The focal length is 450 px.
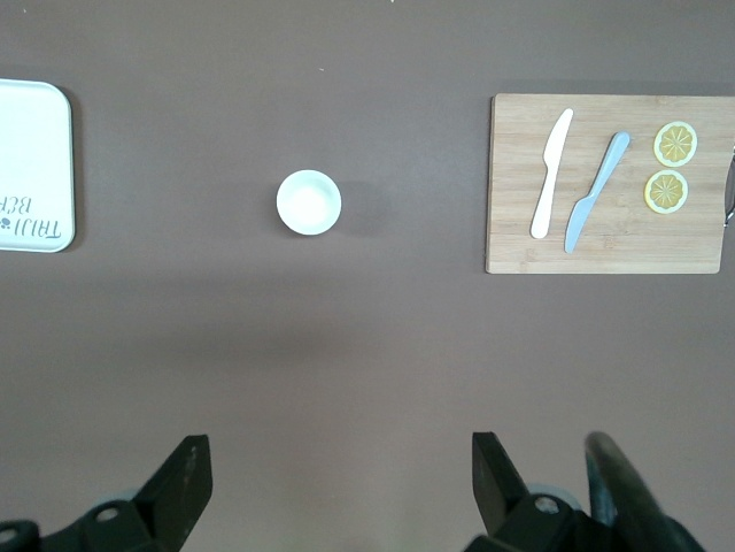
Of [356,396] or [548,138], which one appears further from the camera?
[356,396]

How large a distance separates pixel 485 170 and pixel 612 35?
0.24 m

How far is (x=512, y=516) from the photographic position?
0.336 ft

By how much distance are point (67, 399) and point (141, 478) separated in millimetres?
159

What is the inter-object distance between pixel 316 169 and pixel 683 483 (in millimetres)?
719

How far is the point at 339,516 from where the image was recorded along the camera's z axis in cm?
66.8

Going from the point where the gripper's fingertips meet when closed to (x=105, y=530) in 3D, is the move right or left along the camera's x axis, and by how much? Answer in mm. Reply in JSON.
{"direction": "left", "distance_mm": 48}

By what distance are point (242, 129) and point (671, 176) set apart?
0.58m

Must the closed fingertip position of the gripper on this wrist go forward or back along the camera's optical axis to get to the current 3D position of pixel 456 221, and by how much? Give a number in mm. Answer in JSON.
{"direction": "forward", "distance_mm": 448}

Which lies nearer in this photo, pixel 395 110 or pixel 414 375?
pixel 395 110

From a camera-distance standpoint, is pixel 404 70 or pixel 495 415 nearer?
pixel 404 70

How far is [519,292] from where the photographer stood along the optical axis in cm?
62.6

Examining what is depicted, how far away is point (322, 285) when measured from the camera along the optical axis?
62.1 cm

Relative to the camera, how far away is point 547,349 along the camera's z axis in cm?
63.7

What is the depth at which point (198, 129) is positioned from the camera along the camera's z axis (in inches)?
23.23

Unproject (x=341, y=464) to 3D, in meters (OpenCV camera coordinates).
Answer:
(-0.042, 0.276, 0.656)

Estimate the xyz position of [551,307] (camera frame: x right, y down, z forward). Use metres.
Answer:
(0.258, 0.042, 0.630)

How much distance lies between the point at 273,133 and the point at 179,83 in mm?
139

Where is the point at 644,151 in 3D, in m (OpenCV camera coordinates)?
(0.370, -0.170, 0.593)

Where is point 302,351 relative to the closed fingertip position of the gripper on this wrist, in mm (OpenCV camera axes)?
(-85, 45, 469)

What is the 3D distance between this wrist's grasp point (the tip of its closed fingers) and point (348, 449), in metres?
0.53

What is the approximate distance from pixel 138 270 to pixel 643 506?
0.65m

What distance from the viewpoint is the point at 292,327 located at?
62.8cm

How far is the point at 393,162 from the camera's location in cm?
60.0

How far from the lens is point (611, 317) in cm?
63.3
